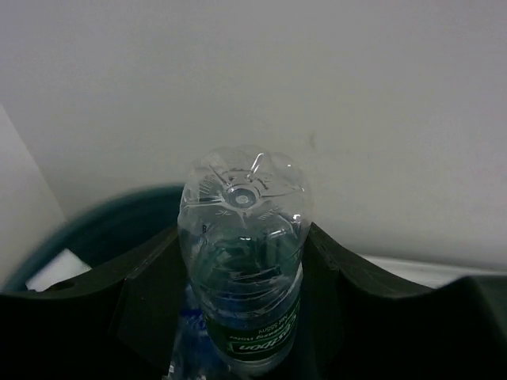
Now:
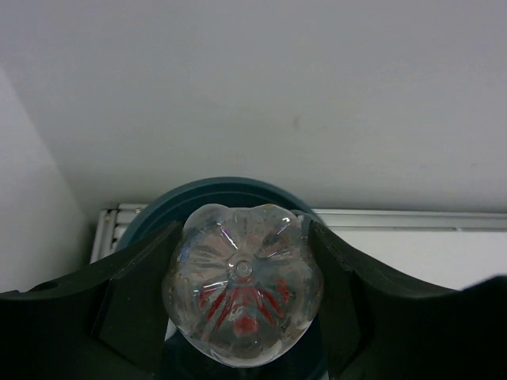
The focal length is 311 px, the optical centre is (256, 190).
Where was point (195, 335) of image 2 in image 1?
moved
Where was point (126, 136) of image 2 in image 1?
[114, 144]
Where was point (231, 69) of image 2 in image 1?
[231, 63]
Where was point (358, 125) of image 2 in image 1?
[394, 147]
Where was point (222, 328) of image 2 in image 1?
moved
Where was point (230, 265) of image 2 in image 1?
moved
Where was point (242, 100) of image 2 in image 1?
[245, 106]
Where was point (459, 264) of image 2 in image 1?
out of view
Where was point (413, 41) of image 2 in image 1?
[472, 31]
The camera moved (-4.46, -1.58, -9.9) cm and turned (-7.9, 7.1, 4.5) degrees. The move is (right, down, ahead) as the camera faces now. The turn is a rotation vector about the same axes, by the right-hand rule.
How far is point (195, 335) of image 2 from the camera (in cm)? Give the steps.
Same point in image 1: it moved, so can't triangulate
Depth ≈ 11.0 cm
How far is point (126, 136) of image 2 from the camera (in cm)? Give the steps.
Same point in image 1: (114, 144)
Lens distortion: small
Without the rotation = (114, 144) rotated by (7.9, -7.1, -4.5) degrees = (54, 108)
Shift in x = 54 − 126 = -72 px
Pixels from centre = 54 − 256 = -202 px
Depth = (focal length × move right − pixels from centre × move ahead) / shift = (311 × (-4.46) − (-202) × (-9.9)) / (-72) = (-1387.06 − 1999.8) / (-72) = -3386.86 / (-72) = 47.0 cm
